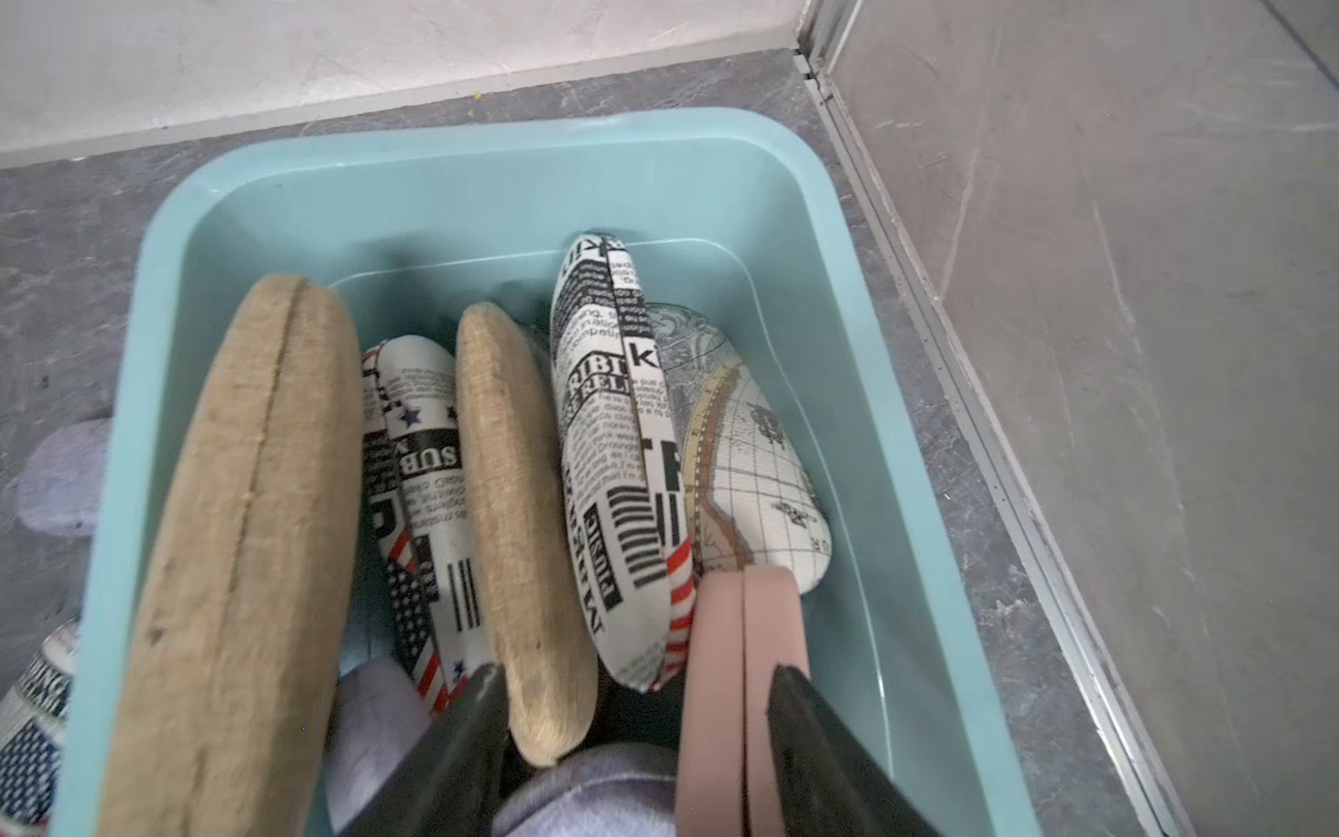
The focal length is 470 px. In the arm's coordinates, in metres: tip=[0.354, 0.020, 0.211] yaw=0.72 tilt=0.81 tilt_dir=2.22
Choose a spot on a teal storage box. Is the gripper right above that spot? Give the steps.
Teal storage box: at (465, 144)
Spot straight below the gripper: (639, 667)
Error right in the image ≈ -0.064 m
Error up in the image ≈ 0.155 m
Image right, in the arm's axes = (cos(yaw), sin(yaw)) = (cos(0.72), sin(0.72)) = (0.752, 0.659)
Image up, in the arm's axes = (-sin(yaw), cos(yaw)) = (-0.659, 0.752)
Move = error right × image right + error up × image up = -0.064 × (0.752, 0.659) + 0.155 × (-0.659, 0.752) = (-0.150, 0.074) m
New position = tip + move = (0.354, 0.020) + (-0.150, 0.074) = (0.204, 0.094) m
Distance to move = √((-0.150)² + 0.074²) = 0.167 m
Lined up (within 0.02 m)? 0.167 ≥ 0.02, so no
